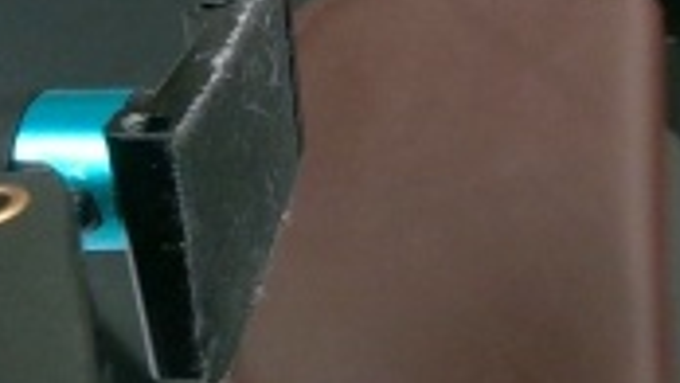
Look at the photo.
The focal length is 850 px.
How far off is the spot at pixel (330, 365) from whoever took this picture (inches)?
6.7in
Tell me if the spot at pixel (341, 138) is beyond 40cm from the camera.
no
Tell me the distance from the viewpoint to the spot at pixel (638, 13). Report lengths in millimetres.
180mm
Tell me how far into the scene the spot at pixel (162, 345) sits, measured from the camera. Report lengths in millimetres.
89mm
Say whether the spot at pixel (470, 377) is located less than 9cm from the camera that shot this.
no
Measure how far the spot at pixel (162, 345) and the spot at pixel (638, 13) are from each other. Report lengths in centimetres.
13.5cm
